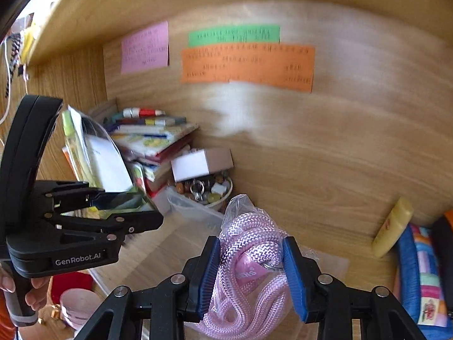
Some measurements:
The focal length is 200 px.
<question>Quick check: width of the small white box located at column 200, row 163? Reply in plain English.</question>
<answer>Best guess: 1.4 inches.</answer>
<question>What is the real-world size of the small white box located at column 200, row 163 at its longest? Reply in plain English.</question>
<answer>Approximately 3.9 inches.</answer>
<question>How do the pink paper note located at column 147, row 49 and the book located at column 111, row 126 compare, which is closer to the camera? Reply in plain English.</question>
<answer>The pink paper note is in front.</answer>
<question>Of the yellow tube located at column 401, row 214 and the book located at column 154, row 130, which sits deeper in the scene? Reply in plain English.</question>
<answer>The book is the farther one.</answer>
